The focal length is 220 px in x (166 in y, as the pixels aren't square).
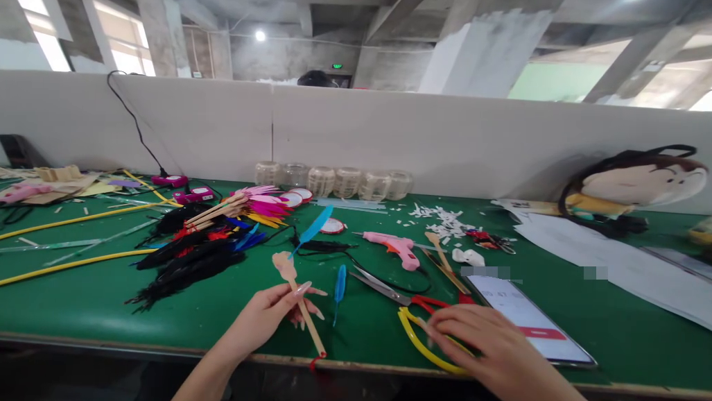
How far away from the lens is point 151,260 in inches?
12.28

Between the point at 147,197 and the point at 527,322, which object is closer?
the point at 527,322

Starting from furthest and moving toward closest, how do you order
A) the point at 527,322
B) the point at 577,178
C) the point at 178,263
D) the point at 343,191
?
the point at 577,178
the point at 343,191
the point at 527,322
the point at 178,263

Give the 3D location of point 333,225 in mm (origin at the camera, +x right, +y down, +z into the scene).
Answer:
(-58, 81, 536)

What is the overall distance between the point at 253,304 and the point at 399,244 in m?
0.327

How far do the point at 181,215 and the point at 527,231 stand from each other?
86.6 cm

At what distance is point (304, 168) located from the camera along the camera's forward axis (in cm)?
66.1

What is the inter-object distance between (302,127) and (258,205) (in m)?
0.351

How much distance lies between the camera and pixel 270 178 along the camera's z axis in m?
0.629

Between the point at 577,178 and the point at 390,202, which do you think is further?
the point at 577,178

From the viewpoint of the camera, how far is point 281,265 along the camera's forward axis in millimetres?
299

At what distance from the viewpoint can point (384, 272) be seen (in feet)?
1.425

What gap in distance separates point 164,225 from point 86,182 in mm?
457

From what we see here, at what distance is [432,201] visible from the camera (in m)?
0.831

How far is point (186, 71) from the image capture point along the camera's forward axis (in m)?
3.287

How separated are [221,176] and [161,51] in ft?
14.064

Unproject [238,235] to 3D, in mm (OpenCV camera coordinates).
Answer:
(-245, 100, 418)

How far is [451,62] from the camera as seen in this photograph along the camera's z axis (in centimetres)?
185.6

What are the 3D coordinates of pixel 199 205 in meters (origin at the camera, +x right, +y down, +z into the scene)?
(-0.391, 0.020, 0.472)

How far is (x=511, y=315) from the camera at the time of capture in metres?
0.402

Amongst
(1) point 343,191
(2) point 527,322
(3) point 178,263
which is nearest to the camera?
(3) point 178,263

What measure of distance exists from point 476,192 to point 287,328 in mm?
870

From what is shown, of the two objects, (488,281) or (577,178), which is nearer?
(488,281)
